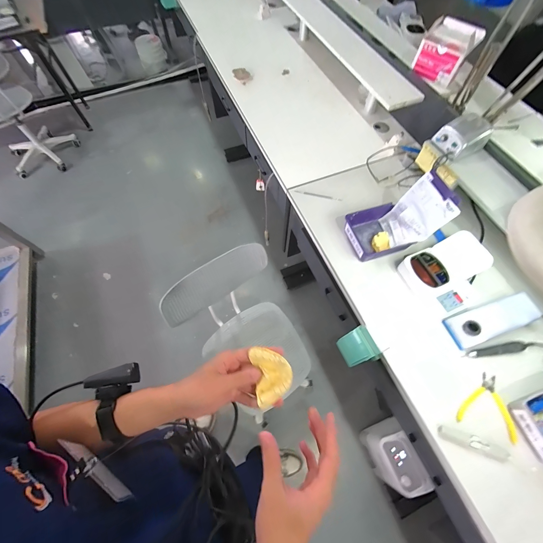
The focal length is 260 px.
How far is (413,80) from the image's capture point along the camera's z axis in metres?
0.998

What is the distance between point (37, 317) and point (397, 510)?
226.2cm

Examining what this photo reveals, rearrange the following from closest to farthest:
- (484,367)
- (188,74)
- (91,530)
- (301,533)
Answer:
(91,530) < (301,533) < (484,367) < (188,74)

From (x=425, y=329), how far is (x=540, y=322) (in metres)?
0.326

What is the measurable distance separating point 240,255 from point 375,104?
33.60 inches

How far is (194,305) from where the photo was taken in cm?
88.2

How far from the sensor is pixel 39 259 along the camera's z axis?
5.926ft

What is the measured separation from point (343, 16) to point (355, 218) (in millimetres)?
1036

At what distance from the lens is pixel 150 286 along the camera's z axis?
171.5cm

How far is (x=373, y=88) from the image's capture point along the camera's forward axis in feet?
3.516

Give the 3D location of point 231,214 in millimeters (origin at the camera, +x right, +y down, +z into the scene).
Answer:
(-285, -401, 1869)

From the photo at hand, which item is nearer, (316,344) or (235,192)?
(316,344)

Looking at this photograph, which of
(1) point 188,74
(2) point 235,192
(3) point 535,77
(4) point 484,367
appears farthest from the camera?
(1) point 188,74

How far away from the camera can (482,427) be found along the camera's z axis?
2.070 ft

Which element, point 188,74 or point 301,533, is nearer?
point 301,533

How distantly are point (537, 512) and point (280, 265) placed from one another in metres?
1.378

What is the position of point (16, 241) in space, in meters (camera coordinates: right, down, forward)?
(-1.578, -0.185, 1.633)

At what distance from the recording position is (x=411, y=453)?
1040 mm

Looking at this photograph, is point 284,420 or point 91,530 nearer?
point 91,530

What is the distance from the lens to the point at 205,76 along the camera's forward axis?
216.4cm

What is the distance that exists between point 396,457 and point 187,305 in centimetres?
105.0

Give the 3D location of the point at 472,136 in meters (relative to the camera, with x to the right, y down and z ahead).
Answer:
(0.582, -0.391, 0.763)

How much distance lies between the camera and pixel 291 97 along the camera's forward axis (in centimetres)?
133.0
